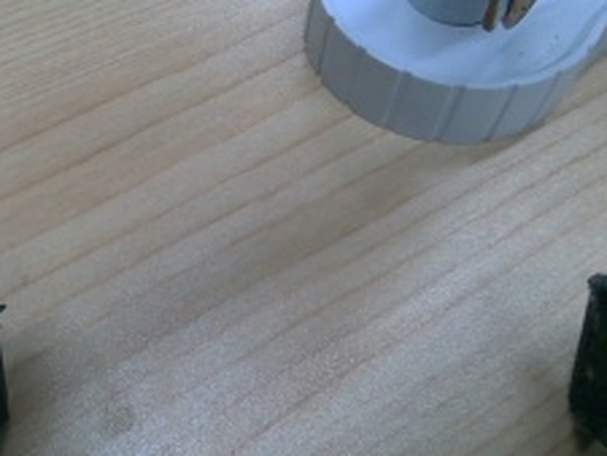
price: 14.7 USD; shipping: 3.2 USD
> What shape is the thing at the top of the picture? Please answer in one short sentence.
It is round, like a shallow disc.
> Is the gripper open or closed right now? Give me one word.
Open
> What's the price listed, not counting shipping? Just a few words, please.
14.7 USD
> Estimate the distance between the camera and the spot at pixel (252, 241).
About 108 millimeters.
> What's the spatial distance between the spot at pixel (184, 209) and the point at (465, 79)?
57 millimeters
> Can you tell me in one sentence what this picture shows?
A close view of a light wooden surface with part of a grey, ridged round object at the top and dark gripper tips at the left and right edges.
